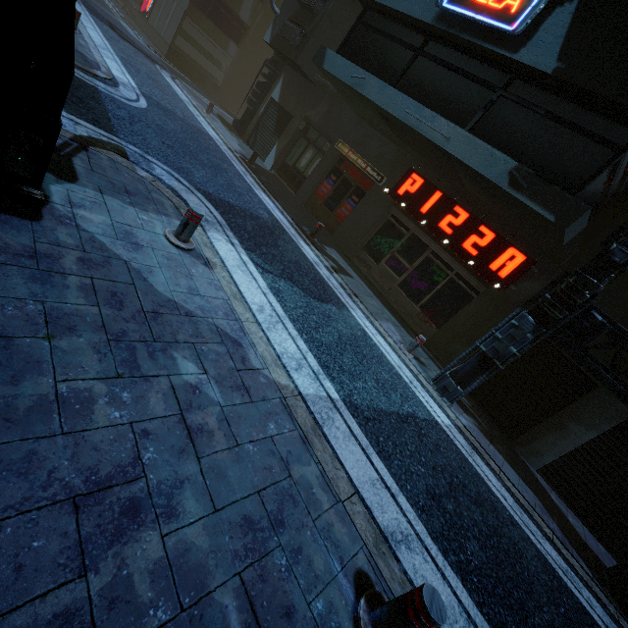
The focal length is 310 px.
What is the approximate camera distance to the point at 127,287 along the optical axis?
341 centimetres

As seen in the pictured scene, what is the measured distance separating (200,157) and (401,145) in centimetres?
645

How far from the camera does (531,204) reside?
6027 millimetres

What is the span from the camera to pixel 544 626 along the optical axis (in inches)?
151

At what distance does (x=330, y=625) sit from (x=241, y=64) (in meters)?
30.0

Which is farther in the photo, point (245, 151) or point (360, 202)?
point (245, 151)

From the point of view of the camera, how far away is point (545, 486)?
7645mm

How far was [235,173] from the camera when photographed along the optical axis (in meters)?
10.5

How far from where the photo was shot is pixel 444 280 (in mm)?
10133

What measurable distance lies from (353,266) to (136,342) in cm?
952

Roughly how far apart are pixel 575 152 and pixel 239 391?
7447 millimetres

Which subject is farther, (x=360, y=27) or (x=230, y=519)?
(x=360, y=27)

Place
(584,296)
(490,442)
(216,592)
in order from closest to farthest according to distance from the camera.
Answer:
(216,592) < (584,296) < (490,442)

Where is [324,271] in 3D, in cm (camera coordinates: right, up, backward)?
(29, 120, -886)

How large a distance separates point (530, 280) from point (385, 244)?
472 cm

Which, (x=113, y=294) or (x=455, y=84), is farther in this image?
(x=455, y=84)

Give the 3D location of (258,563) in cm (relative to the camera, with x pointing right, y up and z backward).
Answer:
(-40, -180, -227)

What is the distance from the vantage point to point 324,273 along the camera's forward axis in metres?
8.72

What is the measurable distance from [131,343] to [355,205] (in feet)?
35.4

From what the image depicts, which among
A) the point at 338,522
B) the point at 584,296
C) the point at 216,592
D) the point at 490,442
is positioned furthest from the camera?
the point at 490,442

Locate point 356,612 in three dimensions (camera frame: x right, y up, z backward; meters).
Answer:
(0.34, -2.35, -2.47)

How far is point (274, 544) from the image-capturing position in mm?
2439

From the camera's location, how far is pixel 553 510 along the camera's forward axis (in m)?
6.82
